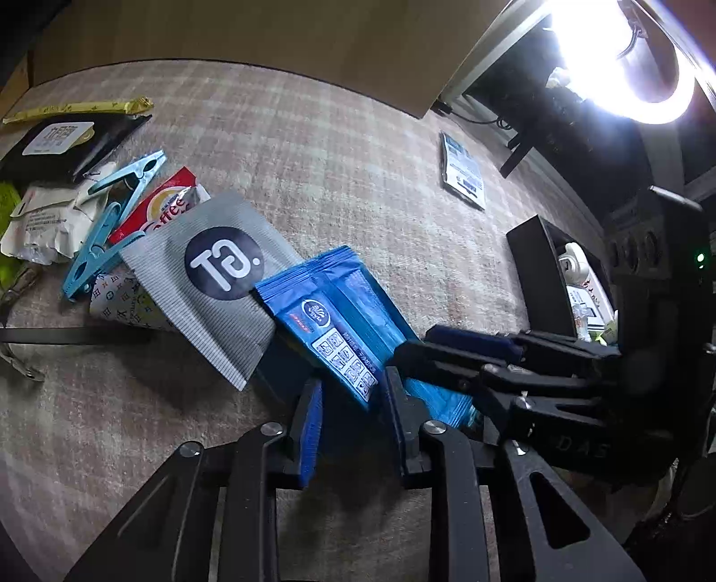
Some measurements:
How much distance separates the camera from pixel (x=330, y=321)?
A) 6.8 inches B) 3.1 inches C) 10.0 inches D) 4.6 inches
D) 4.6 inches
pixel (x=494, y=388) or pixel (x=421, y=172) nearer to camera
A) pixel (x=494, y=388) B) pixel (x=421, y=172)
A) pixel (x=494, y=388)
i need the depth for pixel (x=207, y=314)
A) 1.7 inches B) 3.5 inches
B) 3.5 inches
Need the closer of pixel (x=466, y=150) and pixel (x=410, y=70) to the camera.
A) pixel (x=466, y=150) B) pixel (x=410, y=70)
B) pixel (x=410, y=70)
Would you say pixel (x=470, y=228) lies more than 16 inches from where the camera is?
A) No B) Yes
A) No
